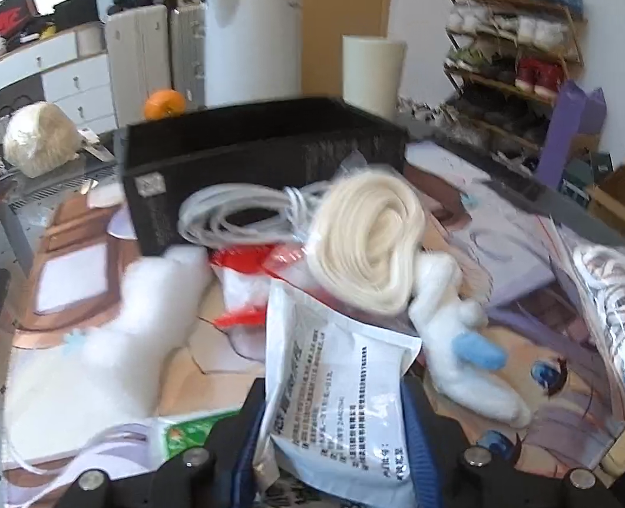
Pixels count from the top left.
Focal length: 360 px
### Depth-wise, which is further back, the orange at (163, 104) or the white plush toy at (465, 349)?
the orange

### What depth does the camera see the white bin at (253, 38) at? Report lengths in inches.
approximately 16.6 inches

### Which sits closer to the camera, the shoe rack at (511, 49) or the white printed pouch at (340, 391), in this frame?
the white printed pouch

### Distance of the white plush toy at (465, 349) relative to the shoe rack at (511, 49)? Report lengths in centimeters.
approximately 181.2 centimeters

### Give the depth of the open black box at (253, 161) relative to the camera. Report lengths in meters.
approximately 0.193 meters

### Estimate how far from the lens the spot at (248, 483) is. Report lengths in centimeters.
approximately 7.5 centimeters

